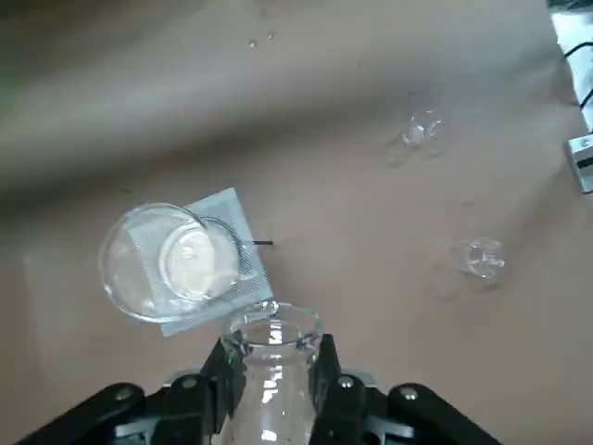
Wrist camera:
> How far does the flask seen at (270, 371) lie from the point of view of this shot? (Unit: centimeters) Number only.
13.1
> In this photo, does the spot at (105, 428) lie less than 6.3 centimeters from the point the shot was taken from?
No
> how far the flask seen at (270, 371) from the spot at (557, 49)
(Unit: centimeters) Number only.
65.6
> Does the camera see the spot at (230, 320) from a shorter distance than the spot at (361, 371)?
Yes
> Estimate how far from the lens the spot at (578, 124) is. (Unit: centimeters) Number only.
52.9
> How far does the spot at (54, 240) lie from the point of view of this shot? (Unit: centimeters) Number only.
52.6
> Distance, the spot at (578, 124) to the spot at (54, 240)? (Unit: centimeters) Number only.
79.6
> how far away is the spot at (361, 371) from the spot at (572, 173)
(Unit: centimeters) Number only.
42.2
